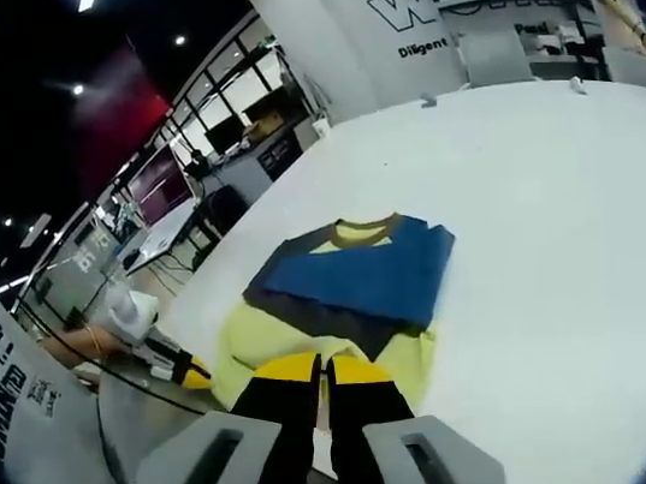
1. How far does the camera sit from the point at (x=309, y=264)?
16.9 inches
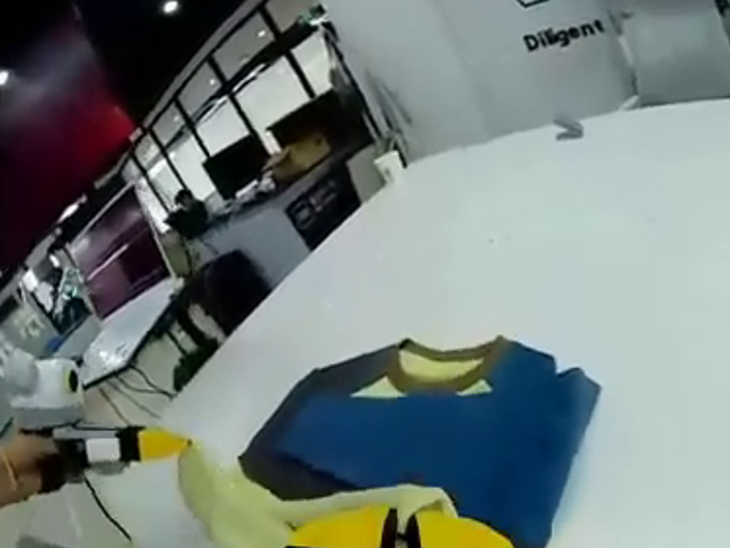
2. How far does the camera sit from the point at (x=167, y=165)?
209.5 inches
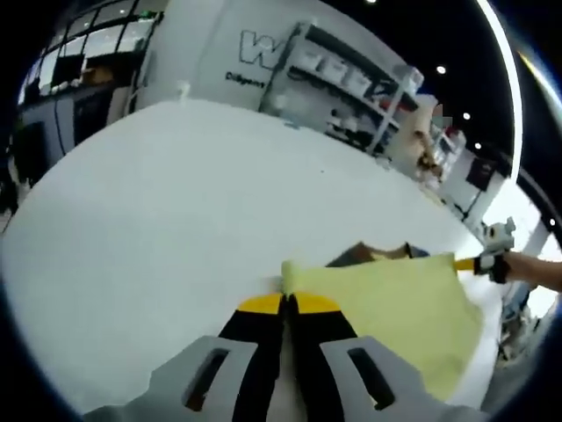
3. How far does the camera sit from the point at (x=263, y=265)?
6.0 inches
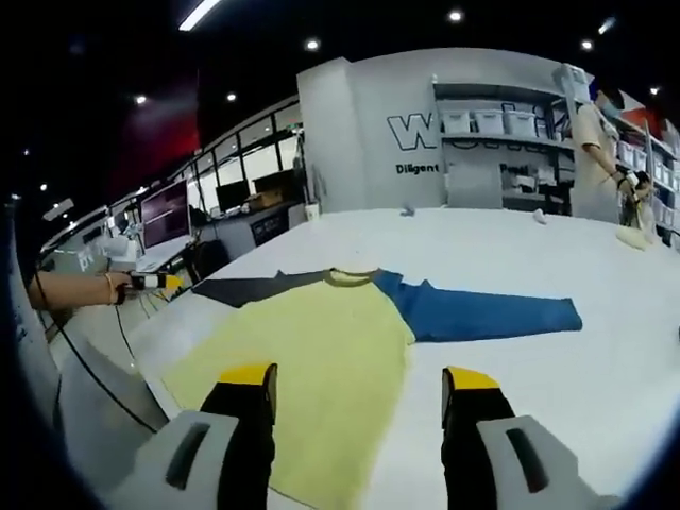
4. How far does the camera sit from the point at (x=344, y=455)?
6.3 inches
